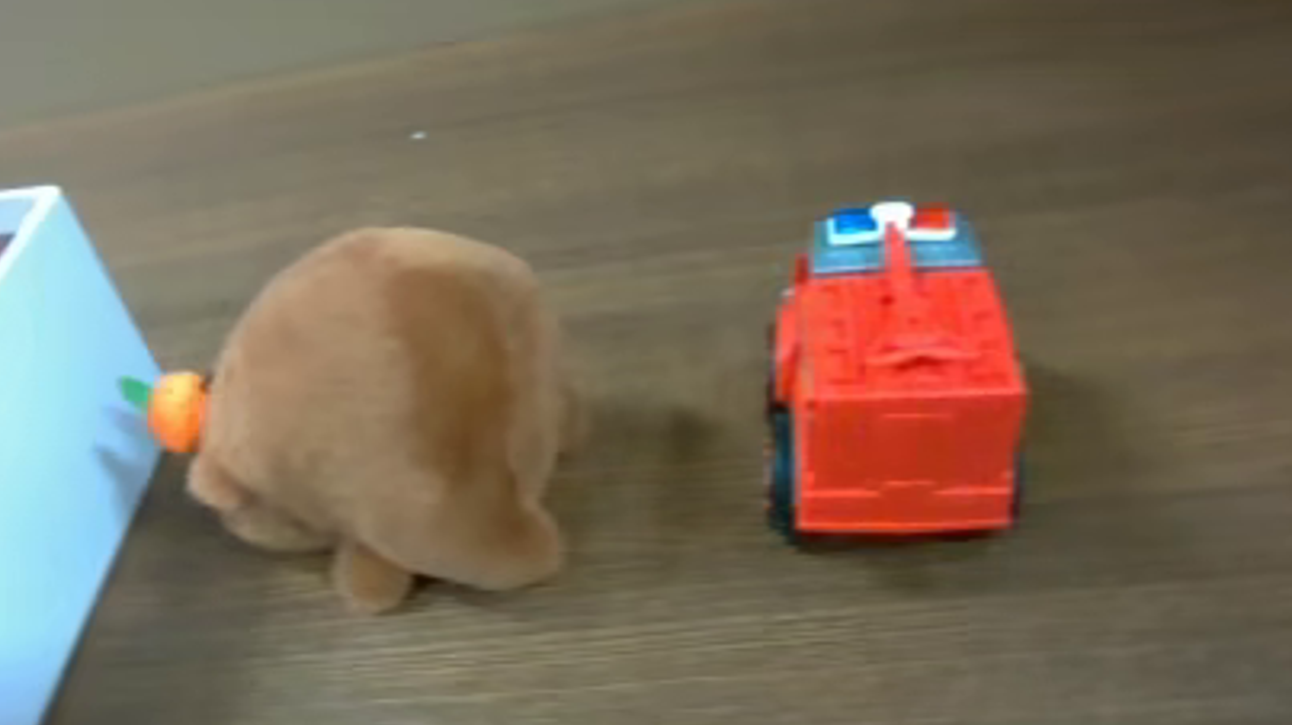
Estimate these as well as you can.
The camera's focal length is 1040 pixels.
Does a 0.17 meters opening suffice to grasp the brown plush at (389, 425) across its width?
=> Yes
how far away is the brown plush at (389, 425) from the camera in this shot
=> The depth is 0.26 meters.
